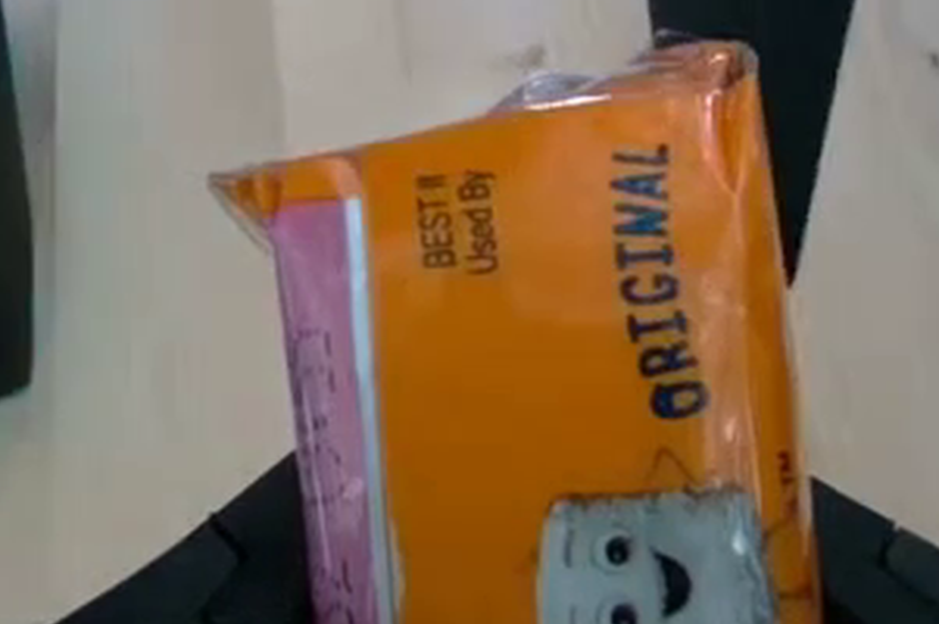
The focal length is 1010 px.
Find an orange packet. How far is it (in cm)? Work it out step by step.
Pixel: (569, 588)
Edge pixels: (304, 490), (793, 424)
Span in the image = √((793 - 304)² + (490 - 424)²) = 493 px
True span ≈ 3.2 cm
Depth = focal length × true span / span in the image = 1010 × 3.2 / 493 = 6.6 cm
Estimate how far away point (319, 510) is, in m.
0.066
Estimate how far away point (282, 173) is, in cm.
7.1
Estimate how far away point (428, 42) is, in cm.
35.5
